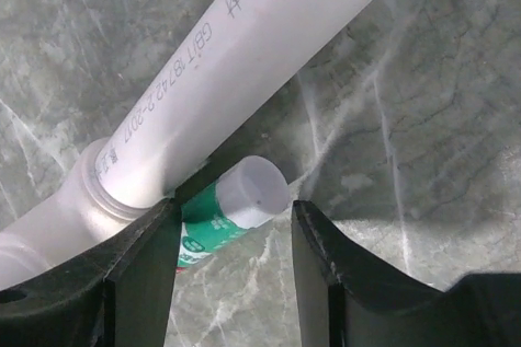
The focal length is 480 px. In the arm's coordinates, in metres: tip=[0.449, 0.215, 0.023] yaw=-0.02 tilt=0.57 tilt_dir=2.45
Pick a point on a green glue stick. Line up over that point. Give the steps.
Green glue stick: pixel (245, 197)
Spot straight below the gripper: (237, 208)
Offset right in the image: about 0.007 m
Offset up in the image: about 0.011 m
Image right, in the arm's axes = (cos(yaw), sin(yaw)) = (cos(-0.02), sin(-0.02)) = (1.000, -0.020)
Image up, in the arm's axes = (-sin(yaw), cos(yaw)) = (0.020, 1.000)
Move = offset right * image right + offset up * image up = 0.007 * (1.000, -0.020) + 0.011 * (0.020, 1.000) = (0.007, 0.011) m
New position = tip + move = (0.449, 0.215) + (0.007, 0.011) = (0.456, 0.226) m
Length of the move = sqrt(0.007^2 + 0.011^2) = 0.013 m
Lined up before moving (within 0.02 m)? 0.013 < 0.02, so yes
